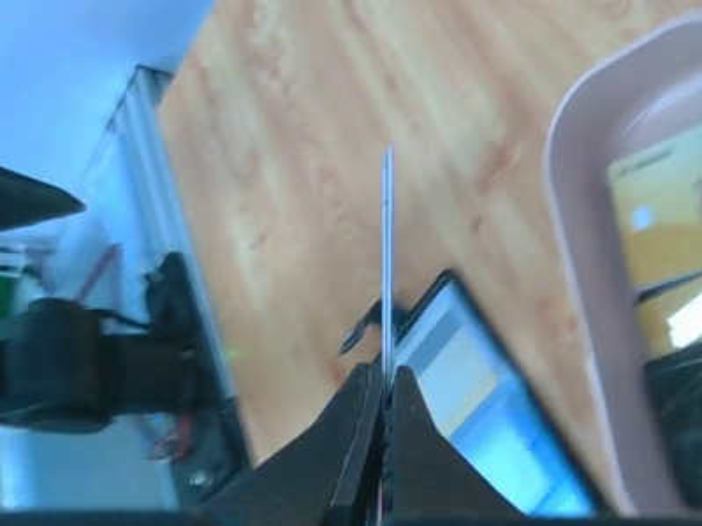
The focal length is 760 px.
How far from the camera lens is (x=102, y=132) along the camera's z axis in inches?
31.61

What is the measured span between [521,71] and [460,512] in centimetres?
32.8

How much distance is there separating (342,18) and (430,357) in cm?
23.4

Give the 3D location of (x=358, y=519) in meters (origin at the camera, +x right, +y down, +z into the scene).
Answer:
(0.001, 0.025, 0.073)

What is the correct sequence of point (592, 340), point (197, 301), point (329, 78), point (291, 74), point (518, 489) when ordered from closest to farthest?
point (592, 340)
point (518, 489)
point (329, 78)
point (291, 74)
point (197, 301)

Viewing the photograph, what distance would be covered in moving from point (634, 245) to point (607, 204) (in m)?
0.022

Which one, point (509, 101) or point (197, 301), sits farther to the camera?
point (197, 301)

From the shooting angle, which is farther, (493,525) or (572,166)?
(572,166)

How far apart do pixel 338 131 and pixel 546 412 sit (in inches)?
9.17

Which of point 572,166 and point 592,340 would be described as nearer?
point 592,340

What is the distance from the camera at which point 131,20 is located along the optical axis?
0.702 m

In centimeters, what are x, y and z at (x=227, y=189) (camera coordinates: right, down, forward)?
(-9.4, -5.7, 60.0)

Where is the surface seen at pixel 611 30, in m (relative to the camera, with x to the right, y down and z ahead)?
(0.117, -0.104, 0.332)

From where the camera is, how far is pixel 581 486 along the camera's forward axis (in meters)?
0.318

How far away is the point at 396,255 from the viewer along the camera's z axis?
1.434 feet

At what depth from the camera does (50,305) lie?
0.531 metres

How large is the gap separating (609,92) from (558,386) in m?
0.134

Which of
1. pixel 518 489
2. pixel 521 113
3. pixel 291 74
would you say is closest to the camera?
pixel 518 489

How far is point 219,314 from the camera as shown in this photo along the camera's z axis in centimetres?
59.9

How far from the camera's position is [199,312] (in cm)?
61.2

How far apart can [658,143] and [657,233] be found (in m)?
0.036

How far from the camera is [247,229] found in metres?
0.571

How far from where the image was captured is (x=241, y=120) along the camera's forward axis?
58.7cm
